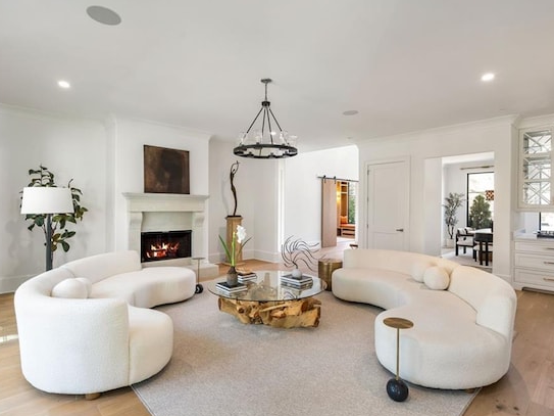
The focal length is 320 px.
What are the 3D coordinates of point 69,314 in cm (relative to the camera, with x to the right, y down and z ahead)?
(-145, 74, 226)

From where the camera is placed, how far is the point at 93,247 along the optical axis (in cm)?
578

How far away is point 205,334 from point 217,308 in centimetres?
89

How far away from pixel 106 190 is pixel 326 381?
5.13 m

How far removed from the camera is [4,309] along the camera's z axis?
426 centimetres

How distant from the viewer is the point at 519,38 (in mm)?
2760

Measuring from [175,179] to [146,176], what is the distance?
1.77 ft

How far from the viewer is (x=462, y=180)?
1009cm

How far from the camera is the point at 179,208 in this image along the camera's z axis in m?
5.99

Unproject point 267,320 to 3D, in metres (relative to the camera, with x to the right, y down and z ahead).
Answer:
(-0.10, 1.24, 3.54)

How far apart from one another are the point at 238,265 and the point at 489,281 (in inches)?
209

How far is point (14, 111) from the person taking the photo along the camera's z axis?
5.00m

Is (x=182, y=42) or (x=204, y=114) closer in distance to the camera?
(x=182, y=42)

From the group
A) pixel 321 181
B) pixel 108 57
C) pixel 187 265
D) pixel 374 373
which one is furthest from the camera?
pixel 321 181

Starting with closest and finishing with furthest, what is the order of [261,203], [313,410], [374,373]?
[313,410], [374,373], [261,203]

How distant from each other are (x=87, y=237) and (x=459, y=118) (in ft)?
22.0

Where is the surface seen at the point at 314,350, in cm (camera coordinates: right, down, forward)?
(36, 136, 308)

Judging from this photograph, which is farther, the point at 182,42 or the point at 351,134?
the point at 351,134

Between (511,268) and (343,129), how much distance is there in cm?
374

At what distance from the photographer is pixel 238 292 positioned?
3578 mm

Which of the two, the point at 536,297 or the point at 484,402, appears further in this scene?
the point at 536,297

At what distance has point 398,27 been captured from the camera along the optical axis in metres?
2.59

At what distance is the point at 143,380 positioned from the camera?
8.24ft
